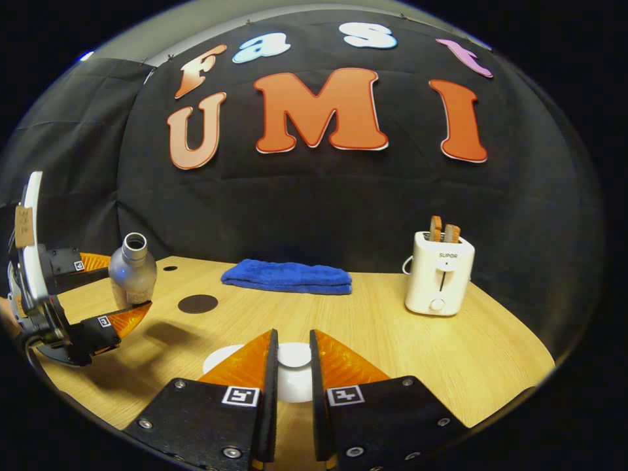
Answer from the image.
Q: What depth does the camera see the spot at [284, 103] at?
A: ~0.526 meters
Q: How far do you reckon the spot at [150, 156] is from the spot at [441, 307]?
A: ~1.205 meters
Q: I'd like the distance from the camera to the spot at [243, 133].
A: ~0.587 meters
Q: How distant is the spot at [284, 103] from the spot at [264, 193]?
A: ~0.344 meters
